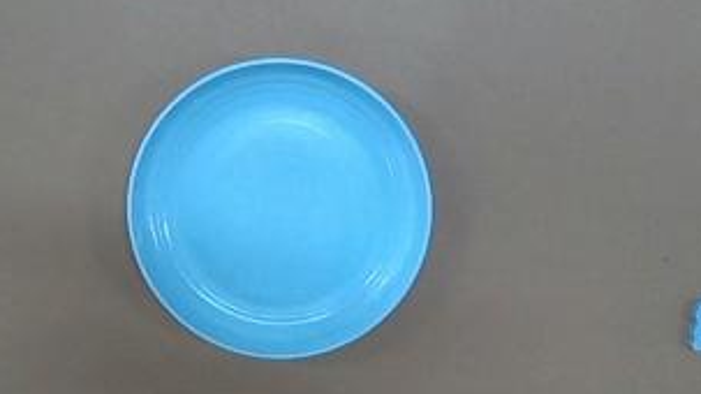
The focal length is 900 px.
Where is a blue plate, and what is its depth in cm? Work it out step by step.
Pixel: (278, 193)
Endpoints: (128, 208), (431, 208)
Apparent size = 431 − 128 = 303 px
Physical size ≈ 19.7 cm
Depth = focal length × physical size / apparent size = 900 × 19.7 / 303 = 58.5 cm
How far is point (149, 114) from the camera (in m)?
0.592
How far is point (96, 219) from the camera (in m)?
0.608
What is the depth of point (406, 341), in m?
0.630
